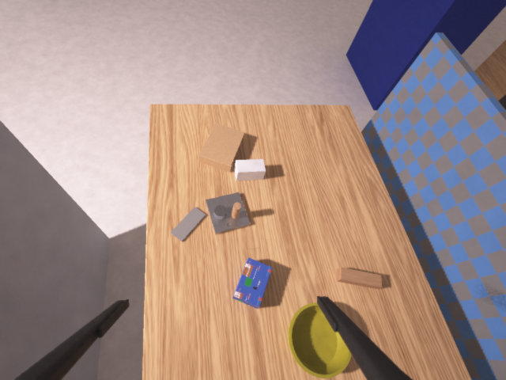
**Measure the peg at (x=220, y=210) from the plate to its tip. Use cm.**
around 1.5 cm

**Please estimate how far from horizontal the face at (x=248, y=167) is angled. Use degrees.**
around 2°

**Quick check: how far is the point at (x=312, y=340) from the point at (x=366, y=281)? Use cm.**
around 14.8 cm

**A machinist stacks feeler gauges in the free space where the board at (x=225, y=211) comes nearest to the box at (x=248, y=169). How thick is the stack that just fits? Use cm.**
around 3.2 cm

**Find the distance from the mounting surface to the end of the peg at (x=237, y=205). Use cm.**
around 4.4 cm

